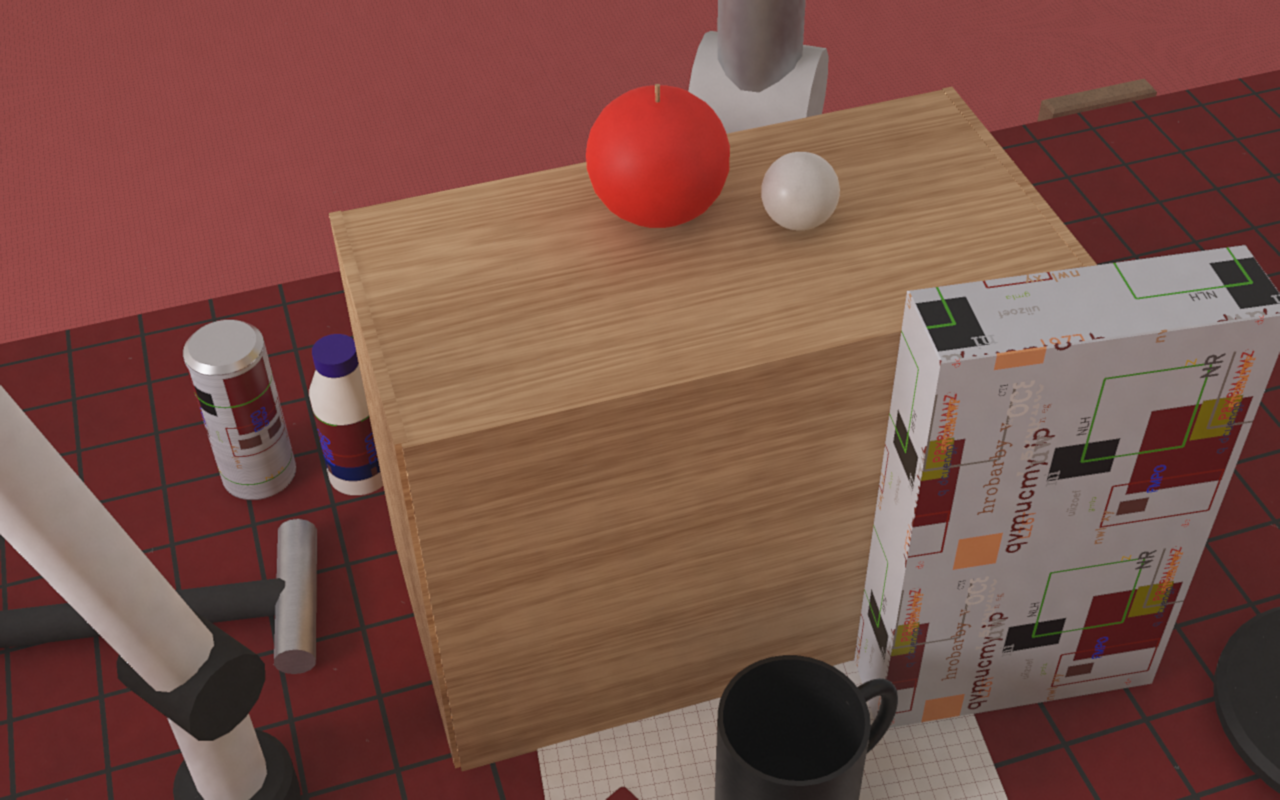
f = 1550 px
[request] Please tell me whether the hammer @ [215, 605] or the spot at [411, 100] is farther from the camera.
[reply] The spot at [411, 100] is the farther one.
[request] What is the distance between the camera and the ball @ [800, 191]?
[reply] 83 centimetres.
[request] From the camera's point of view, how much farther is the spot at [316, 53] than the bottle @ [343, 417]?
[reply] The gap is 209 centimetres.
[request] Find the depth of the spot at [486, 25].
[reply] It's roughly 322 centimetres from the lens.
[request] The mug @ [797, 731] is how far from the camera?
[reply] The depth is 93 centimetres.
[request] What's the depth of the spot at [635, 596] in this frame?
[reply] I'd estimate 89 centimetres.
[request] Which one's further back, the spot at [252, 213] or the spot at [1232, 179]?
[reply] The spot at [252, 213] is deeper.
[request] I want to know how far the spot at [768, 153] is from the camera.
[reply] About 91 centimetres.
